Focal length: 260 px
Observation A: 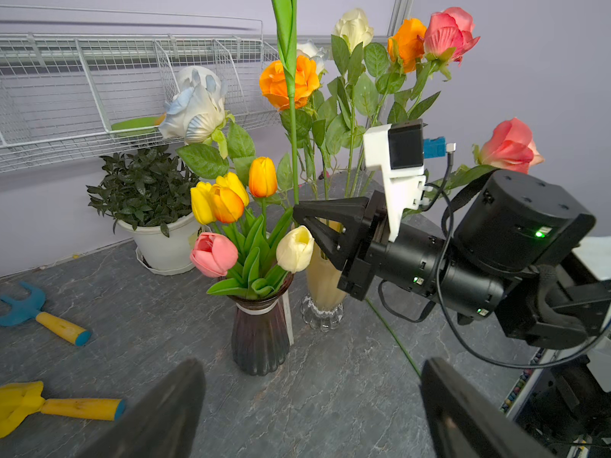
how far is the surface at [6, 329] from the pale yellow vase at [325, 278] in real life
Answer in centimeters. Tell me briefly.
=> About 57.5 cm, straight-line.
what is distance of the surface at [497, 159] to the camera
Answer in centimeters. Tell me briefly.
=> Looks like 29.2 cm.
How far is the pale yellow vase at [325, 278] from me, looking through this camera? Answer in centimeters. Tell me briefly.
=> Depth: 40.9 cm.
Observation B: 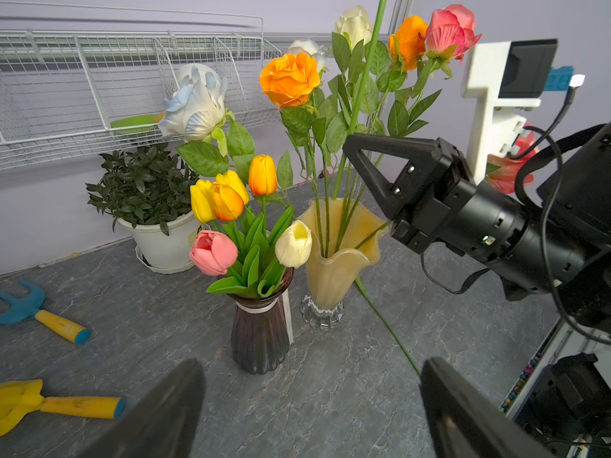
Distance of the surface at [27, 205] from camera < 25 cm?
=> No.
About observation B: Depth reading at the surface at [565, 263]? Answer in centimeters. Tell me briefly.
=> Its depth is about 18.8 cm.
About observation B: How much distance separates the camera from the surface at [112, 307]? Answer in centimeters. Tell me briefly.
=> I'd estimate 50.9 cm.
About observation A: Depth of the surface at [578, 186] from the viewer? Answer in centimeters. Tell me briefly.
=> Around 54.0 cm.
